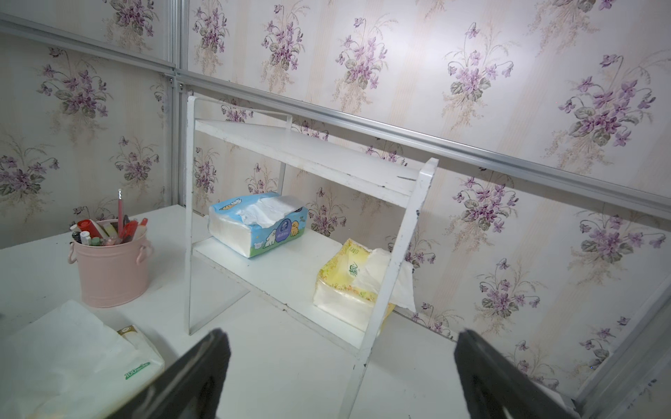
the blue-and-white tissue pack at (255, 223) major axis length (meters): 0.158
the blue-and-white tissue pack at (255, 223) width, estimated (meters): 0.096
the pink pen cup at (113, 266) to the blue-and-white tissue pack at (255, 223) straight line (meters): 0.271
